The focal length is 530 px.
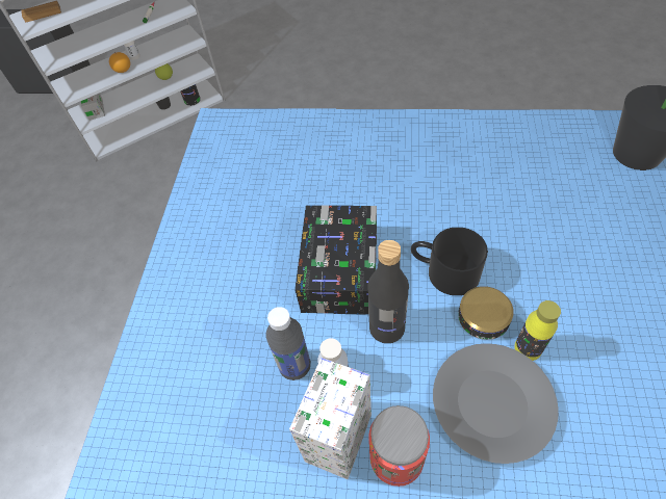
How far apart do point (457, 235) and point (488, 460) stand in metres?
0.365

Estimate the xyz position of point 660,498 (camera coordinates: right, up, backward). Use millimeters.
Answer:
(443, -337, -712)

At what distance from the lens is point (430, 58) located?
2.439m

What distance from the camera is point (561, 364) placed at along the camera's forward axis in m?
0.828

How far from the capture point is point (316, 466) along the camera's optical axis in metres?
0.761

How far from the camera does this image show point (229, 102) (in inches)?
92.97

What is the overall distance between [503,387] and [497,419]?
0.052 metres

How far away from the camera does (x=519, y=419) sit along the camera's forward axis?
0.780m

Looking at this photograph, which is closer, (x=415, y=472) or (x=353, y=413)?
(x=353, y=413)

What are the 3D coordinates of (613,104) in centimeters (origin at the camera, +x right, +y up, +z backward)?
(116.2, 60.2, -217.8)

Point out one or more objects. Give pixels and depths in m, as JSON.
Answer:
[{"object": "mug", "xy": [455, 255], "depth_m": 0.954}, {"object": "can", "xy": [485, 313], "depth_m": 0.849}, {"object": "plate", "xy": [495, 403], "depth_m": 0.796}, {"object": "jar", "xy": [399, 445], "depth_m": 0.652}]

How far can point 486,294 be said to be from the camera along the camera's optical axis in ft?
2.849

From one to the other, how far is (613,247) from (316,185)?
0.569m

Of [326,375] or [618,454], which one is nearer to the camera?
[326,375]

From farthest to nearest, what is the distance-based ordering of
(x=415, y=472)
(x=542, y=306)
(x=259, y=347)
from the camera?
(x=259, y=347) > (x=542, y=306) > (x=415, y=472)

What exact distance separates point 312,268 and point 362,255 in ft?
0.283

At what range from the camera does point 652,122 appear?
95.2 cm

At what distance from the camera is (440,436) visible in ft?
2.554
